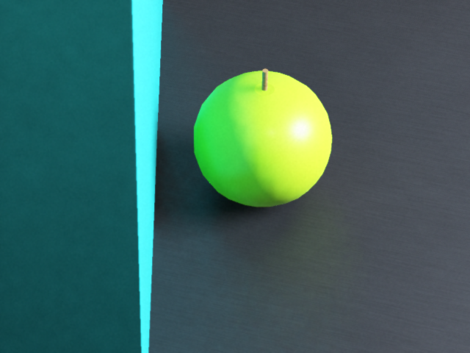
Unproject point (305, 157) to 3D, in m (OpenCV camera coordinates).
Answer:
(0.030, -0.008, 0.681)

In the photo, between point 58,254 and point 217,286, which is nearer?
point 58,254

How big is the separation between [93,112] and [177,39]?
1.026 feet

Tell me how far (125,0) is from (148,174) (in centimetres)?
17.1

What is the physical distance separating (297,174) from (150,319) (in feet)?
0.29

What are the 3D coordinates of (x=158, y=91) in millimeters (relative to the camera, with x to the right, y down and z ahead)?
(-37, -41, 761)

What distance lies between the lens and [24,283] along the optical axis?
54.7 centimetres

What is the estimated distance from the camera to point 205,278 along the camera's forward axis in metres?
0.68

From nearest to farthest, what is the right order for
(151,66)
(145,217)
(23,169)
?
(23,169)
(145,217)
(151,66)

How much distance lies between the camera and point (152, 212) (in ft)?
2.25

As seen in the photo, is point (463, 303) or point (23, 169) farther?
point (463, 303)

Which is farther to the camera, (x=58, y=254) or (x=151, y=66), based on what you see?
(x=151, y=66)

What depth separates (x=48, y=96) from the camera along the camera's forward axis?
0.49 meters

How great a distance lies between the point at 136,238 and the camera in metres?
0.53

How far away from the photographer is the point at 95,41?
0.48 m

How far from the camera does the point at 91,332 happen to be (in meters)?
0.56

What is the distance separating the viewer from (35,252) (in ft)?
1.76

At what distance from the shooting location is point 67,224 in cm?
52.9

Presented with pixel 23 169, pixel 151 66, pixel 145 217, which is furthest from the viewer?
pixel 151 66

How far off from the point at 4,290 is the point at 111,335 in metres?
0.04

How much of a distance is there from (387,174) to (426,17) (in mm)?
127

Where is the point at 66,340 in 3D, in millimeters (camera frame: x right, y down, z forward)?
(-60, 59, 567)

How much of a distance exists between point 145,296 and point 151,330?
57 millimetres
